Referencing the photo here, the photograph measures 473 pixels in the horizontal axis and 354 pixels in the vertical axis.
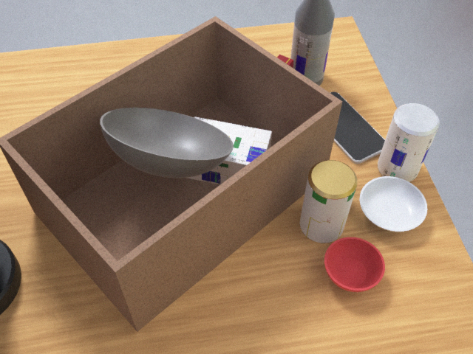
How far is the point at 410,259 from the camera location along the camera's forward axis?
2.599 ft

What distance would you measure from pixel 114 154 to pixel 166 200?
4.55 inches

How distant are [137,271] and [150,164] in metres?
0.140

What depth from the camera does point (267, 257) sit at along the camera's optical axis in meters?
0.792

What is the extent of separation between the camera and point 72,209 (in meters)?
0.838

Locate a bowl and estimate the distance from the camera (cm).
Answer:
(393, 203), 84.6 cm

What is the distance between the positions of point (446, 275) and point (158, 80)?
0.514 metres

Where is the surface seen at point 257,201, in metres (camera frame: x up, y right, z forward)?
(-0.034, 0.029, 0.747)

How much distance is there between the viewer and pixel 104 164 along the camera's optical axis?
871 mm

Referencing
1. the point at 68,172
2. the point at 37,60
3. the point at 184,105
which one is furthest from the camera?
the point at 37,60

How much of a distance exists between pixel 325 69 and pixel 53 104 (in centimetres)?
50.7

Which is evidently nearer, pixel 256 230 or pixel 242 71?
pixel 256 230

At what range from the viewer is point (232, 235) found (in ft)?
2.481

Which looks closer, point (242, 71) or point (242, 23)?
point (242, 71)

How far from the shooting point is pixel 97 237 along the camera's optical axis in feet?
2.652

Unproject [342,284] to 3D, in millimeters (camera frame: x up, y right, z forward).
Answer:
(-150, 148, 760)

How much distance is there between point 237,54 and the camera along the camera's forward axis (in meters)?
0.859

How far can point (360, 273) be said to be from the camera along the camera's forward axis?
773 millimetres
